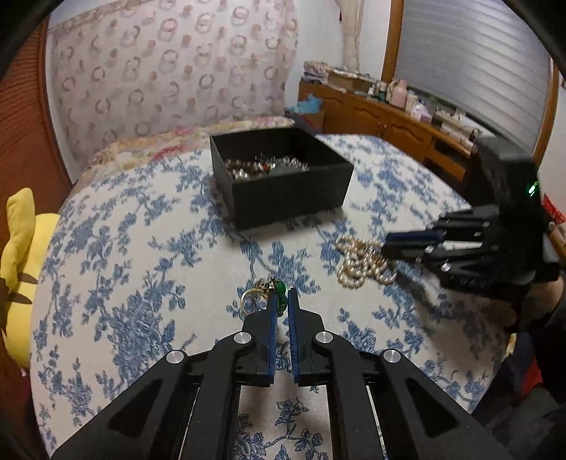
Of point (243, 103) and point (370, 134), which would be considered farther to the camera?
point (243, 103)

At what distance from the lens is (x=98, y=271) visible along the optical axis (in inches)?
6.22

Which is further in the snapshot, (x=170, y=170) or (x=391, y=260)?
(x=170, y=170)

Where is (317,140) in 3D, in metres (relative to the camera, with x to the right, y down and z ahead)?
(0.044, -0.127, 0.253)

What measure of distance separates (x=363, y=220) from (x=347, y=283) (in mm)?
94

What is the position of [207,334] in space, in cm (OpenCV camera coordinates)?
(-5.4, 6.7, 13.8)

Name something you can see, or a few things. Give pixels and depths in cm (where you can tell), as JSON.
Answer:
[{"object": "green-stone pendant", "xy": [281, 289]}, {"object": "yellow plush", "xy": [21, 255]}, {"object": "black box", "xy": [283, 191], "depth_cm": 19.5}, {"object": "wooden sideboard", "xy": [389, 117], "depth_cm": 120.2}]

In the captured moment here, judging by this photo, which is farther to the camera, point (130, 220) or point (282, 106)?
point (282, 106)

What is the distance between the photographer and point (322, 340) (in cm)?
7.7

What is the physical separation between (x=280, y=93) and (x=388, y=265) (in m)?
2.239

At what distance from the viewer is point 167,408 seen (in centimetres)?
4.1

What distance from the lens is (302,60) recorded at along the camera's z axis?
5.502ft

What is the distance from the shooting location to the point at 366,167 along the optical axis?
335 millimetres

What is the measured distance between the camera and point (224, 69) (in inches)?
57.37

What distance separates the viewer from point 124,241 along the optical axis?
187 millimetres

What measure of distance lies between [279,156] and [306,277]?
19.7 cm

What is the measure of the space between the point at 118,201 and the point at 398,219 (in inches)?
14.60

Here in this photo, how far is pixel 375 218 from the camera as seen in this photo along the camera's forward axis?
243 millimetres
